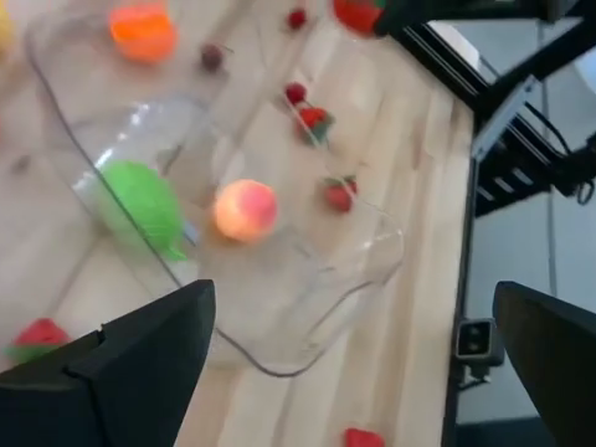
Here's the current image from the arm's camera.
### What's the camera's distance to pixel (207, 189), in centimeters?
Close to 37.1 cm.

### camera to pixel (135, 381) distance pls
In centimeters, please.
I'd say 7.0 cm.

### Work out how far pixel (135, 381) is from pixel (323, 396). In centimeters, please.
roughly 32.0 cm

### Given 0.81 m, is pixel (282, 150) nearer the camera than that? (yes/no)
Yes.

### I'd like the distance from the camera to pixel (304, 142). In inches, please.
Estimated at 17.9 in.

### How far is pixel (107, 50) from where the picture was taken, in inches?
The depth is 14.4 in.

